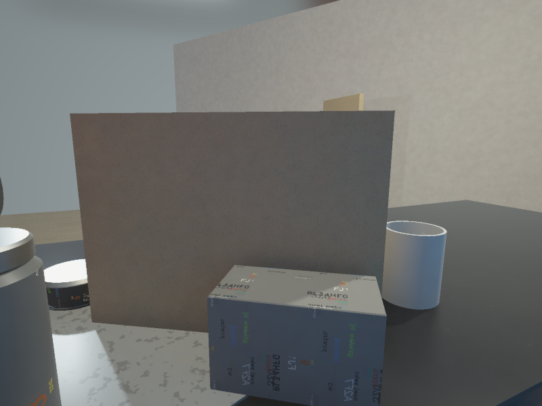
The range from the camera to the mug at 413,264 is 37.8cm.
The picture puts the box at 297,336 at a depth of 23.2cm.
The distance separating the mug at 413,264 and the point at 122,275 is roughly 32.4cm.
